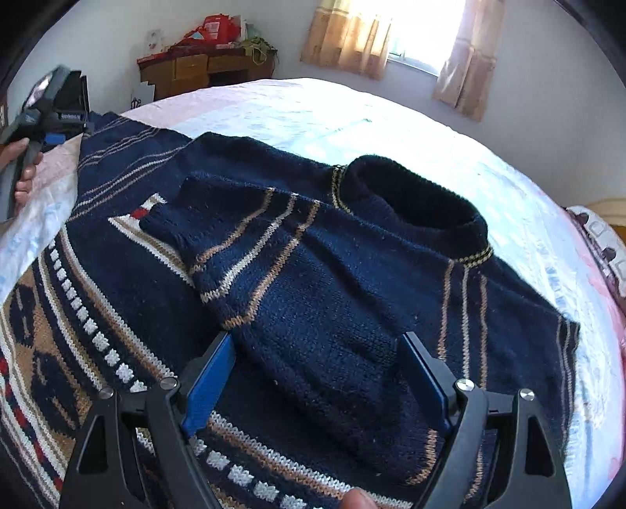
**Is the spot at (139, 144) more distant from the camera than 20 inches?**
no

**How far away does the spot at (346, 308) sit from the point where this was shot?**
5.1 inches

**Estimate depth: the spot at (155, 201).**
6.2 inches

**What's the z-distance of the spot at (267, 265) from the camera?**
5.5 inches

**Is the spot at (270, 120) at less than 20 inches from the camera?**
yes

**how far apart the spot at (385, 312) and the spot at (270, 120)**
15.1 inches

**Estimate depth: the spot at (385, 312).**
5.2 inches

